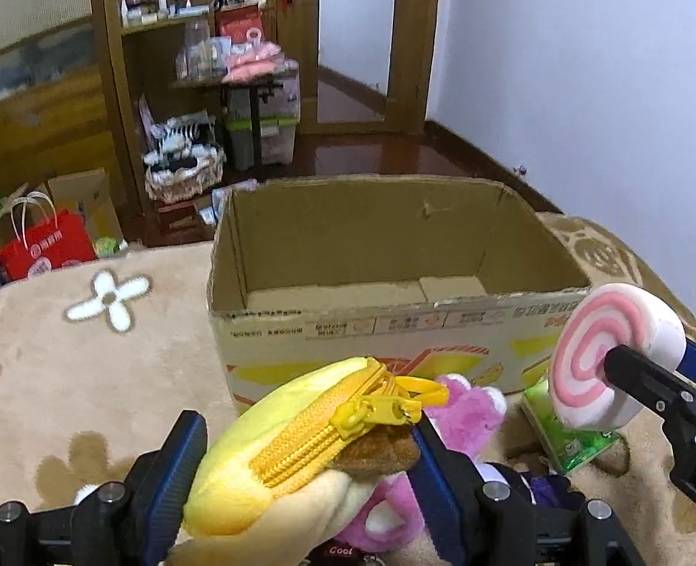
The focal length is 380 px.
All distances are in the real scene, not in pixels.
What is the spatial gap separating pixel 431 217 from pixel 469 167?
66.98 inches

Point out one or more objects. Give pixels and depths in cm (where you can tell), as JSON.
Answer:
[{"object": "open cardboard box", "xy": [393, 294]}, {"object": "yellow banana-shaped zip pouch", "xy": [290, 471], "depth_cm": 7.8}, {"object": "pink plush", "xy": [466, 410], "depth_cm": 18.0}, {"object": "red bag", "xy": [46, 240], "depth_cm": 66.5}]

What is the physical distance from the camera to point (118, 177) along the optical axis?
1107 mm

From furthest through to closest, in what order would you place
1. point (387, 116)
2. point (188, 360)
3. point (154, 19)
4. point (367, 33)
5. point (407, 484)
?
point (387, 116), point (367, 33), point (154, 19), point (188, 360), point (407, 484)

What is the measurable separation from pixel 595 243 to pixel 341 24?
5.678 ft

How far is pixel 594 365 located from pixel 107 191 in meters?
1.213

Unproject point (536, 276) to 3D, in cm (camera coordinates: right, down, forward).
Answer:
(15.5, -0.9, 28.0)

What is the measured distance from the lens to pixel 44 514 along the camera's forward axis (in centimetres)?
5.1

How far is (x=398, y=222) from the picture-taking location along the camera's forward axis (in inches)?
12.65

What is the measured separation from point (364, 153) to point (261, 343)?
1754 millimetres

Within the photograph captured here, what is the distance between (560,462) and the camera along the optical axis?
0.688ft

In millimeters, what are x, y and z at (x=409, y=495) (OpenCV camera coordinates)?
(32, 102, 161)

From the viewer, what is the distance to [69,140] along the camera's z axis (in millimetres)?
969

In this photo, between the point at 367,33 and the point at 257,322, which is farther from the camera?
the point at 367,33

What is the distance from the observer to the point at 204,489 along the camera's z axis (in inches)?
2.96

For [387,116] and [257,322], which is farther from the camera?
[387,116]

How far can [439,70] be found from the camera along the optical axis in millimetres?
1872

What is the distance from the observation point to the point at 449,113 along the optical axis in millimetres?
1911
